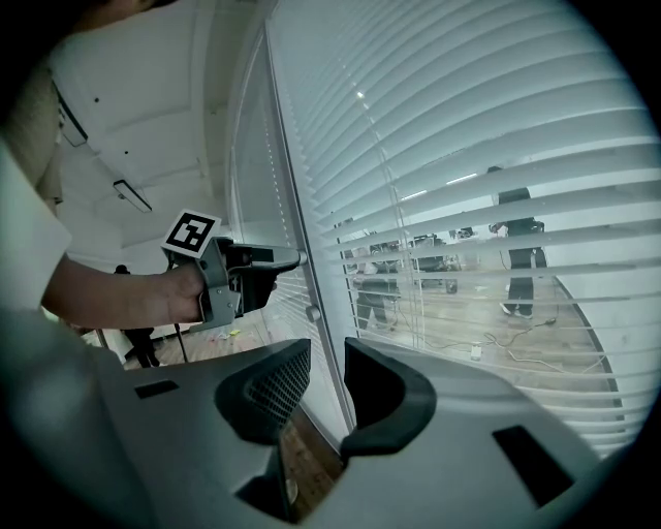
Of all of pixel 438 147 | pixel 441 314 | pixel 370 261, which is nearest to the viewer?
pixel 438 147

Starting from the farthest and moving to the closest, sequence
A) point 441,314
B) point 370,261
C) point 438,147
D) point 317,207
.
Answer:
point 317,207 > point 370,261 > point 441,314 > point 438,147

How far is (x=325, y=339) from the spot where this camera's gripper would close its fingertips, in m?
0.209

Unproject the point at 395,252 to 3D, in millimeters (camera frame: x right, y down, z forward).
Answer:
(76, -11, 168)

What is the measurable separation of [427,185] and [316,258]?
7.99 inches

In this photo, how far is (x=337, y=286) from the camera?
10.63 inches

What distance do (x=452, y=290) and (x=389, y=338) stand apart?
0.115 m

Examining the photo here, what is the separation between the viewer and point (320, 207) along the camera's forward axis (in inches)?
10.07

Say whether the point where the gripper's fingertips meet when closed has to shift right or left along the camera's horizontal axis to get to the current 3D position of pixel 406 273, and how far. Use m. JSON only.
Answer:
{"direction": "right", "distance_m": 0.094}

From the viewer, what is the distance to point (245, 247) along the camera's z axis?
197 millimetres

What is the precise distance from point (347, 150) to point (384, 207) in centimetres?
9.6

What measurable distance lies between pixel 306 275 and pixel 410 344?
8.04 inches

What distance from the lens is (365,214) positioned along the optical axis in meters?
0.189

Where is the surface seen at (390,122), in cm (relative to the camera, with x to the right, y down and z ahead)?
(6.5, -14.6, 12.3)

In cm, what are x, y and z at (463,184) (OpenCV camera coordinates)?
(10.9, -6.3, 9.5)

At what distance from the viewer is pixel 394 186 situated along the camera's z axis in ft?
0.483

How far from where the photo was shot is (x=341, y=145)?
0.611ft

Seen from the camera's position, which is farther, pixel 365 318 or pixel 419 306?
pixel 365 318

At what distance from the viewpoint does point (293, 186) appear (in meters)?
0.271

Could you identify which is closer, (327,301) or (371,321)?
(371,321)

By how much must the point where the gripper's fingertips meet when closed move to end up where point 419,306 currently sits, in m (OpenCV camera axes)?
(0.108, -0.004, 0.048)

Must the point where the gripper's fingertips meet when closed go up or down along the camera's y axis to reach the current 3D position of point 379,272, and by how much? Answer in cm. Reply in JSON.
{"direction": "up", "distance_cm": 4.0}

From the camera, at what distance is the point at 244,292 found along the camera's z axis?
0.222 meters

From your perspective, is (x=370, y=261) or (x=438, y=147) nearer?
(x=438, y=147)

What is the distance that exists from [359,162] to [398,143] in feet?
0.180

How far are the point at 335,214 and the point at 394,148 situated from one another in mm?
124

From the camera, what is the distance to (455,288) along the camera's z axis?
0.120 m
